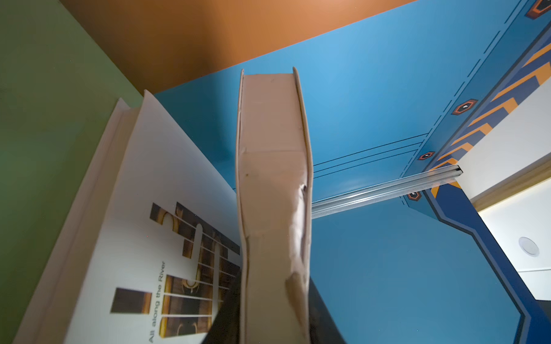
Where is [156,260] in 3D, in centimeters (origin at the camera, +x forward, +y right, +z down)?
(13.4, -7.7, 5.3)

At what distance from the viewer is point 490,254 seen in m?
0.62

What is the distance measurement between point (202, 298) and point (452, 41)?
0.44m

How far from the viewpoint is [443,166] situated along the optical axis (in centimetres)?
70.7

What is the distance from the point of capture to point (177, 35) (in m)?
0.23

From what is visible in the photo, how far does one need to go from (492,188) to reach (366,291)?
1976 mm

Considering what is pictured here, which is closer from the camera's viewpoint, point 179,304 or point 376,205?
point 179,304

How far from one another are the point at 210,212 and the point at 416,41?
352 mm

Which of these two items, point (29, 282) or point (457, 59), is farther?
point (457, 59)

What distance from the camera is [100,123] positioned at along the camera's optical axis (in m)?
0.14

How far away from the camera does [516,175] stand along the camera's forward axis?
1570 millimetres

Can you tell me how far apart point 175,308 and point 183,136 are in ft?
0.45

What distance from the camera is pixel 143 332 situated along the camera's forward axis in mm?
114

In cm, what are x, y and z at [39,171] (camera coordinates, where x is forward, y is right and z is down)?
(10.4, -12.2, 0.0)

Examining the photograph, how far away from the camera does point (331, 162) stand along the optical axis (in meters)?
0.54

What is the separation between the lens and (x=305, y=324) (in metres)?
0.06

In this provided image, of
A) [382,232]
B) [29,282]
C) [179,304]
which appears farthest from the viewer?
[382,232]

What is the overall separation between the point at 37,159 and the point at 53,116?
2.7 cm

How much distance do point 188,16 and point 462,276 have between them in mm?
868

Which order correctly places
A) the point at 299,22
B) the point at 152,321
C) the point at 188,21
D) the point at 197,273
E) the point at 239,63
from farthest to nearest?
1. the point at 239,63
2. the point at 299,22
3. the point at 188,21
4. the point at 197,273
5. the point at 152,321

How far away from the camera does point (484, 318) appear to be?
565 mm

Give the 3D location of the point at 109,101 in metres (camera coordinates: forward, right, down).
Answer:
(0.157, -0.130, -0.052)

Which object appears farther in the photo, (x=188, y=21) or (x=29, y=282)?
(x=188, y=21)
